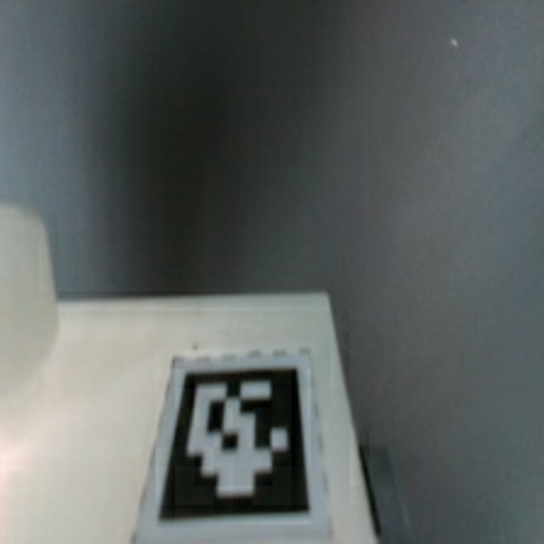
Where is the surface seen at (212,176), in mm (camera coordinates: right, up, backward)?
(-21, 17, -129)

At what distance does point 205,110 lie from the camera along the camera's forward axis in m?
0.123

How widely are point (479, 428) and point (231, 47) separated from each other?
13.5cm

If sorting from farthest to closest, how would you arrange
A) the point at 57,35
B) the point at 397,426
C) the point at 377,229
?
1. the point at 397,426
2. the point at 377,229
3. the point at 57,35

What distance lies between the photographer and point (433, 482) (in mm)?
170

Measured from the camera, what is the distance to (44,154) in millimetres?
123

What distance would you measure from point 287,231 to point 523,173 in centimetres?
8.5

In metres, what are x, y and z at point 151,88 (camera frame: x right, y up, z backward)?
(-0.039, 0.032, -0.120)

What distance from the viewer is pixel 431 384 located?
6.18 inches

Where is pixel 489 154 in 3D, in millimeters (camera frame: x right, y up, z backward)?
(75, 22, -135)

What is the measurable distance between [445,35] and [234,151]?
0.071 metres

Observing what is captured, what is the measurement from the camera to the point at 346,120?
0.128m

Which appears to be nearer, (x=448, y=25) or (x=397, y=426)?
(x=448, y=25)

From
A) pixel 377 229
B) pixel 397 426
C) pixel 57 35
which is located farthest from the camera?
pixel 397 426

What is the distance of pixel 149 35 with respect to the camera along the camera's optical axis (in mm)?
117

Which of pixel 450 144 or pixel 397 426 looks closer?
pixel 450 144

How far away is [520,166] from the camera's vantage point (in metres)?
0.136

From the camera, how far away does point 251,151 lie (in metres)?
0.128

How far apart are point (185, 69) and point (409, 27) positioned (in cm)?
7.1

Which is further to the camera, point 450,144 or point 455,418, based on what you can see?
point 455,418

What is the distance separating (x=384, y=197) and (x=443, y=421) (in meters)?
0.065

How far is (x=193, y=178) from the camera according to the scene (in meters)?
0.128

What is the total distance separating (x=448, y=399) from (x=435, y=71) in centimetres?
7.7
